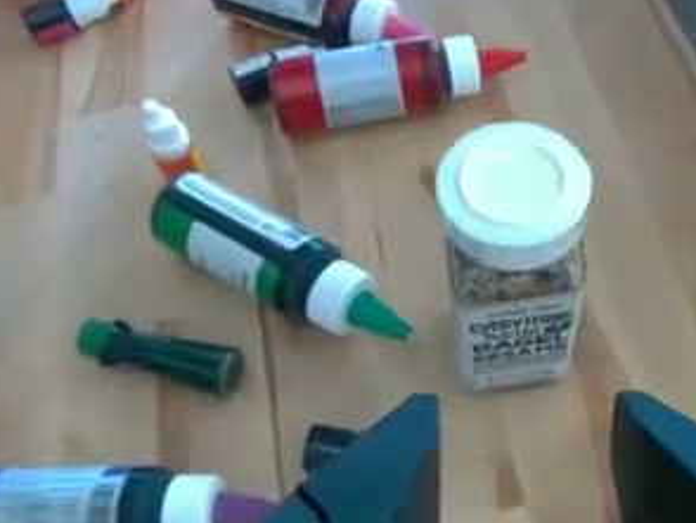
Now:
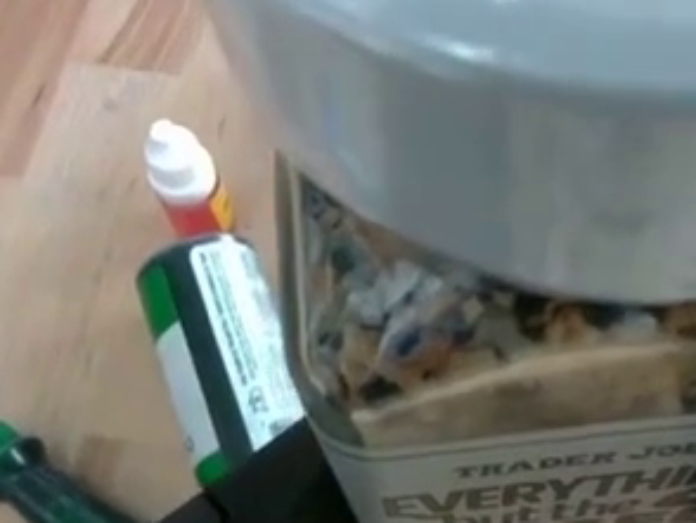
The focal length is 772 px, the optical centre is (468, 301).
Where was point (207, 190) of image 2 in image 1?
[186, 146]
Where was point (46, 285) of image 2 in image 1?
[96, 248]
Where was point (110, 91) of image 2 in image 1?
[96, 127]
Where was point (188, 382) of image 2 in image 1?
[220, 244]
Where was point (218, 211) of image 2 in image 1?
[196, 160]
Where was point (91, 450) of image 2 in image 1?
[161, 329]
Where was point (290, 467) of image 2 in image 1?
on the gripper
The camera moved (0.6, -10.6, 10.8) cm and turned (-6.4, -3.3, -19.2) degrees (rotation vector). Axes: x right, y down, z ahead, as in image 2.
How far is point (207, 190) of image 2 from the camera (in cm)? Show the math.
Same point in image 1: (186, 146)
Lens distortion: small
Without the rotation = (186, 146) rotated by (6.4, 3.3, 19.2) degrees = (307, -21)
Parallax in y = -21 - 190 = -211 px
Pixels from centre = -21 - 301 = -322 px
Depth = (focal length * move down - pixels from centre * move ahead) / parallax = (772 * (-10.6) - (-322) * 10.8) / (-211) = (-8183.2 - (-3477.6)) / (-211) = -4705.6 / (-211) = 22.3 cm
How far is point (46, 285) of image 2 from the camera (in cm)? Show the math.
Same point in image 1: (96, 248)
Lens distortion: small
Without the rotation = (96, 248) rotated by (6.4, 3.3, 19.2) degrees = (193, 52)
Parallax in y = 52 - 285 = -233 px
Pixels from centre = 52 - 301 = -249 px
Depth = (focal length * move down - pixels from centre * move ahead) / parallax = (772 * (-10.6) - (-249) * 10.8) / (-233) = (-8183.2 - (-2689.2)) / (-233) = -5494 / (-233) = 23.6 cm
